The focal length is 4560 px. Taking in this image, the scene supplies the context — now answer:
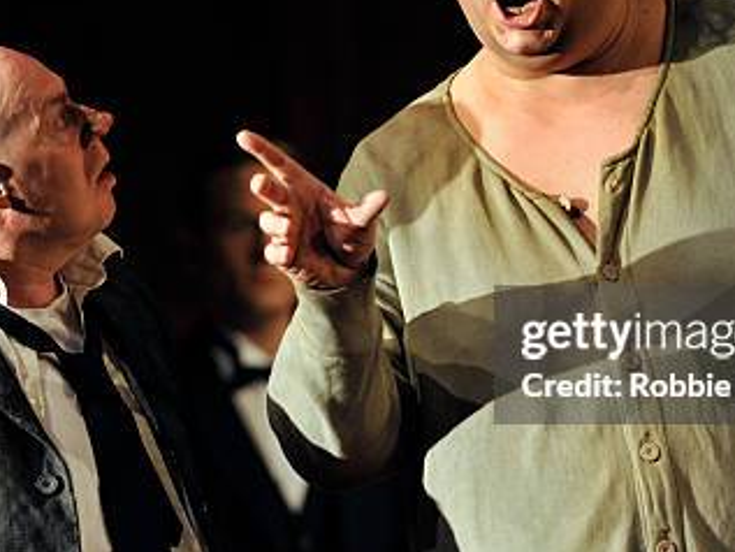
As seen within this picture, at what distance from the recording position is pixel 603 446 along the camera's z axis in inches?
198

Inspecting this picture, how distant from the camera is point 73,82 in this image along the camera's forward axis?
9502 millimetres

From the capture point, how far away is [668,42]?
5336mm

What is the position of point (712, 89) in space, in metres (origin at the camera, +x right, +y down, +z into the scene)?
(0.40, -0.21, 5.22)

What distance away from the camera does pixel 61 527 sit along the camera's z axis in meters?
4.84

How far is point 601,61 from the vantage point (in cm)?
532

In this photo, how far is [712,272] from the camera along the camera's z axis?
507cm

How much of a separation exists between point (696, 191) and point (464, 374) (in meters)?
0.35

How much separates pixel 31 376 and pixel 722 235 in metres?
0.78

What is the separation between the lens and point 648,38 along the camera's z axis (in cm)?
536

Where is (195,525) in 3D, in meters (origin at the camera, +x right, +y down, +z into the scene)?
(-0.19, 0.28, 5.18)

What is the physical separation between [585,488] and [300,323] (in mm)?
363

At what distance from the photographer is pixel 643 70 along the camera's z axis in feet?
17.4

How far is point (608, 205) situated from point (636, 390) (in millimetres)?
215

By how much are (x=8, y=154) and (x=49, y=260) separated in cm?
16

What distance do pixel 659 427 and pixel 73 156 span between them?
0.71 metres

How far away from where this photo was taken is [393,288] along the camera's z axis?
5341mm

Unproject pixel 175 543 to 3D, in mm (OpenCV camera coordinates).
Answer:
(-213, 297, 5064)
